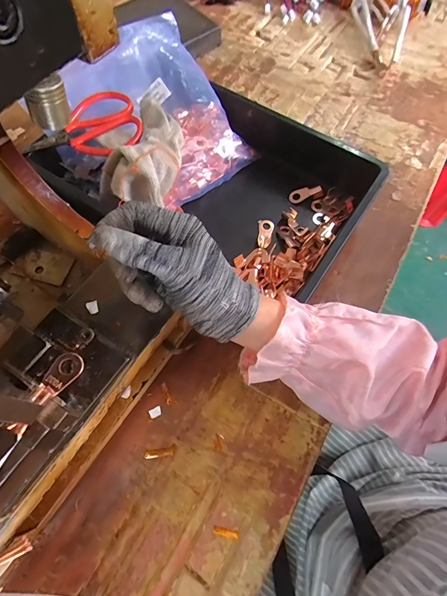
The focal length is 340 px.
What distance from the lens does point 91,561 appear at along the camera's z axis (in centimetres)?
29.6

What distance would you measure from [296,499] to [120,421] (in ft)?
0.595

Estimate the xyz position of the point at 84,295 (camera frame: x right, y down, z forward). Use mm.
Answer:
(-124, -2, 302)

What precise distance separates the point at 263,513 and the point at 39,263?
1.156 feet

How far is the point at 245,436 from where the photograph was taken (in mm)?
336

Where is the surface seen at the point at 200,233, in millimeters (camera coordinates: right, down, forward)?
(-17, -48, 253)

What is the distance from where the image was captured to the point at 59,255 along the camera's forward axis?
15.40 inches

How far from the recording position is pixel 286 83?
0.555 metres

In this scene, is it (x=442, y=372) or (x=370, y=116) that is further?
(x=370, y=116)

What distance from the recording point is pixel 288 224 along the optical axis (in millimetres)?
429

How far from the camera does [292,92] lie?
1.788 ft

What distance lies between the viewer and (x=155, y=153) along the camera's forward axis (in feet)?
1.191

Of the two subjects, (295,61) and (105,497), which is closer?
(105,497)

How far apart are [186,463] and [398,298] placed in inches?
39.42

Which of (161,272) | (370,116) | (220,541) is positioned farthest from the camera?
(370,116)

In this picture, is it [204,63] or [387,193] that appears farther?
[204,63]

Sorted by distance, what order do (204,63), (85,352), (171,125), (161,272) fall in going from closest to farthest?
(161,272), (85,352), (171,125), (204,63)

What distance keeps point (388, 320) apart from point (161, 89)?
0.377 metres

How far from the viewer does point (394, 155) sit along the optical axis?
479mm

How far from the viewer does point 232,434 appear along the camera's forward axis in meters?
0.338

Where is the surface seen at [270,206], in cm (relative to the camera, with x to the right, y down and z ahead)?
(6.2, -12.0, 44.5)

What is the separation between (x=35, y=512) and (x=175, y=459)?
4.90 inches

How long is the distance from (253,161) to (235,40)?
0.968 feet
